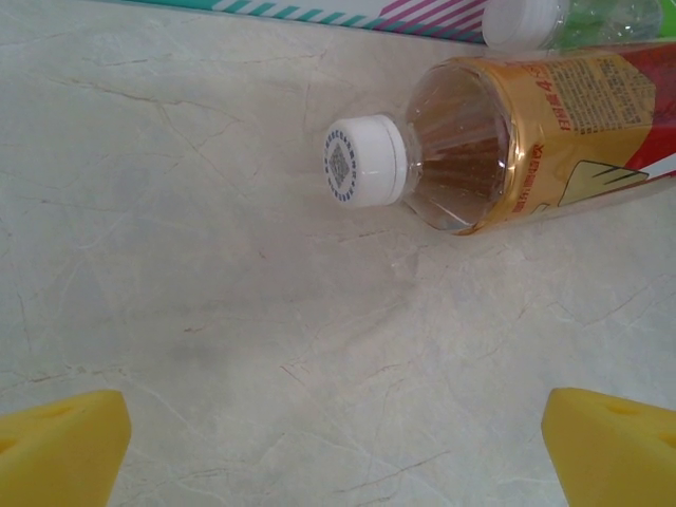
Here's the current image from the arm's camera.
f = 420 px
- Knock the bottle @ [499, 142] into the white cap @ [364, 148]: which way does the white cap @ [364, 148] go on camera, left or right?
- Left
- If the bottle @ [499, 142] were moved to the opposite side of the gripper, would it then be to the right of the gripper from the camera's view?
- No
